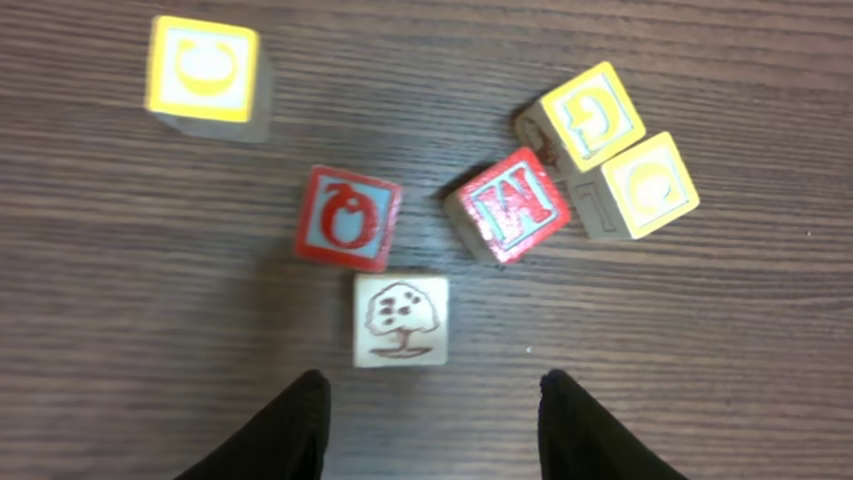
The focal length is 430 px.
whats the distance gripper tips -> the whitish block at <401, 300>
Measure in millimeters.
49 millimeters.
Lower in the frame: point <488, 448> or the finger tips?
Point <488, 448>.
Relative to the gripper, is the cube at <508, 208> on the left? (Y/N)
N.
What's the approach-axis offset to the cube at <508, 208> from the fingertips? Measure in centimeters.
6.5 centimeters.
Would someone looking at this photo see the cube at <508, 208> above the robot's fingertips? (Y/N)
Y.
